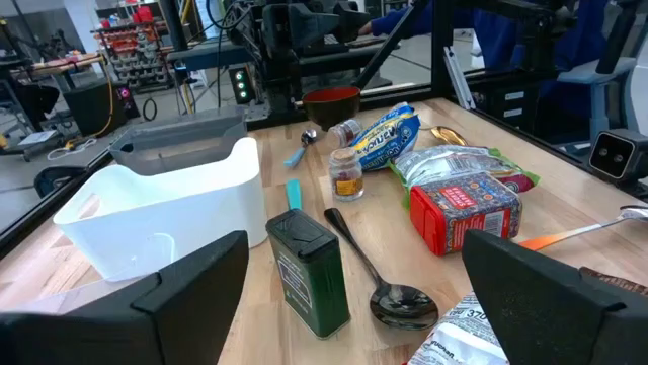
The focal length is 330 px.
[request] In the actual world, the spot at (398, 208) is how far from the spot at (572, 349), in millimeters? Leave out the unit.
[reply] 322
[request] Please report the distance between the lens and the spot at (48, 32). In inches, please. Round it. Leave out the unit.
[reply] 145
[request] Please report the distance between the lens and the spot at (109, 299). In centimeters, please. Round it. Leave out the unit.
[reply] 6
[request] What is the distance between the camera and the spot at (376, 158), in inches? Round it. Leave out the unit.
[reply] 18
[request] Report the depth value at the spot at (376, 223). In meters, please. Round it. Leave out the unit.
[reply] 0.37
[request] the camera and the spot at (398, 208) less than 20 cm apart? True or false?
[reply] false
